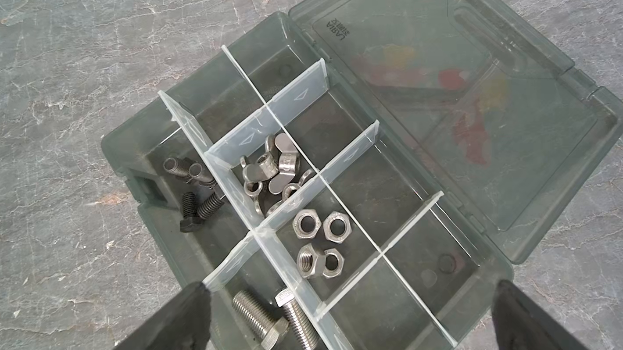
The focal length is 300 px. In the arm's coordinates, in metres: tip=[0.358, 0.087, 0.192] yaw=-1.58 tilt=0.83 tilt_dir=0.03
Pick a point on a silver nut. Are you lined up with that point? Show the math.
Silver nut: at (336, 216)
Where the gripper would land, going straight down: (354, 276)
Offset right in the picture: about -0.016 m
Offset up in the picture: about 0.044 m
Picture right, in the arm's axes = (cos(yaw), sin(yaw)) = (cos(-1.58), sin(-1.58)) = (-0.009, -1.000)
Picture up, in the arm's axes = (-sin(yaw), cos(yaw)) = (1.000, -0.009)
Move = offset right * picture right + offset up * picture up = -0.016 * (-0.009, -1.000) + 0.044 * (1.000, -0.009) = (0.044, 0.016) m
Target = tip + move = (0.358, 0.087) + (0.044, 0.016) = (0.402, 0.103) m
Distance to move = sqrt(0.044^2 + 0.016^2) = 0.047 m
Lined up (within 0.02 m)? 0.047 >= 0.02, so no
